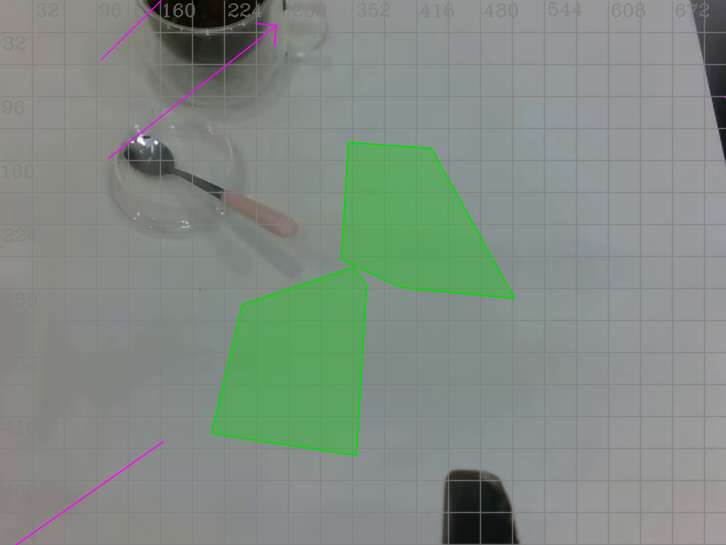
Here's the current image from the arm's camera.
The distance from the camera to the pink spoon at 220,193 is 55.1 cm.
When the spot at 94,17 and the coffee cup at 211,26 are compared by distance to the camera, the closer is the coffee cup at 211,26.
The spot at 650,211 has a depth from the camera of 56.6 cm.
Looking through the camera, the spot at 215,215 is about 54.7 cm away.
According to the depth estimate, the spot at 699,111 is 61.1 cm from the camera.
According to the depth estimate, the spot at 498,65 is 62.4 cm from the camera.
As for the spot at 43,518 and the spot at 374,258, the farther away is the spot at 374,258.
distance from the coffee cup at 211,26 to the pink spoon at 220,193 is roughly 10.4 cm
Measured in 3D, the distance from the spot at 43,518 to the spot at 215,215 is 20.8 cm.
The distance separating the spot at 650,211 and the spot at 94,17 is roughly 41.1 cm.
